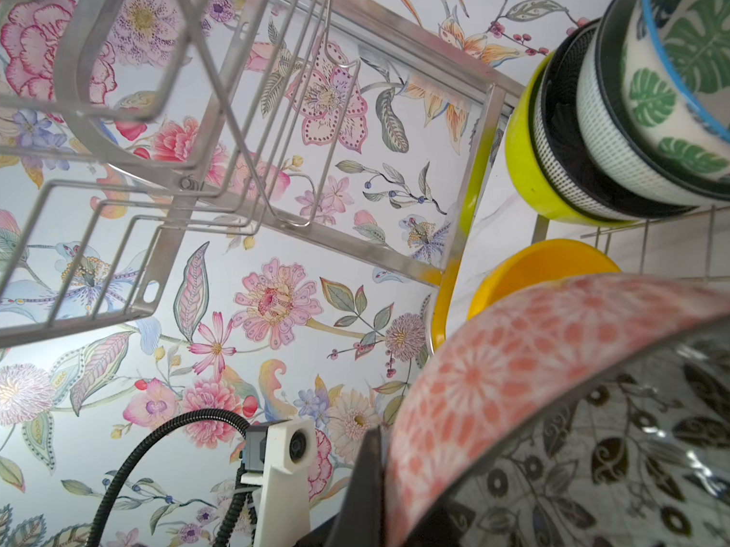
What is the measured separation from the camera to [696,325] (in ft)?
0.17

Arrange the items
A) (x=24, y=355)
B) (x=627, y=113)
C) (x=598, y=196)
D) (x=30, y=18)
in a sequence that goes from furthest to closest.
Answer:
(x=24, y=355), (x=30, y=18), (x=598, y=196), (x=627, y=113)

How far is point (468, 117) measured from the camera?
593mm

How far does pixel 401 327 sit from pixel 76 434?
581mm

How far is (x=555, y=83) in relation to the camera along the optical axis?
17.0cm

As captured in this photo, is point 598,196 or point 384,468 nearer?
point 384,468

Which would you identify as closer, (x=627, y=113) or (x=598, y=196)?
(x=627, y=113)

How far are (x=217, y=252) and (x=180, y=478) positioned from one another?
394mm

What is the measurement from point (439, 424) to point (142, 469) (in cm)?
74.2

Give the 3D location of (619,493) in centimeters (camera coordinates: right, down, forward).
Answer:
(9.1, 7.3, 11.0)

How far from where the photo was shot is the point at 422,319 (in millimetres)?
642

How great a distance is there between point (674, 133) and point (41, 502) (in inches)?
36.24

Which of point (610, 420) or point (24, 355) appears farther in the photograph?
point (24, 355)

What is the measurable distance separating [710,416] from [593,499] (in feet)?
0.15

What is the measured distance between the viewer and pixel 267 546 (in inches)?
9.11

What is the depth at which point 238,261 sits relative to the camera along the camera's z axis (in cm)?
58.3

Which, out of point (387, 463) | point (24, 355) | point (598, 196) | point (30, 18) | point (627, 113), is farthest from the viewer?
point (24, 355)

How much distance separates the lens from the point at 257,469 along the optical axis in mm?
251

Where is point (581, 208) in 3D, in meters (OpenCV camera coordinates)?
(0.127, -0.036, 0.179)

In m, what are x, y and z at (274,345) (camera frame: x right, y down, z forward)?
(-0.164, 0.123, 0.612)

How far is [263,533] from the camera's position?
0.752 ft

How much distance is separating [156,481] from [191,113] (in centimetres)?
60.5

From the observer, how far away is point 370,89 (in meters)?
0.56
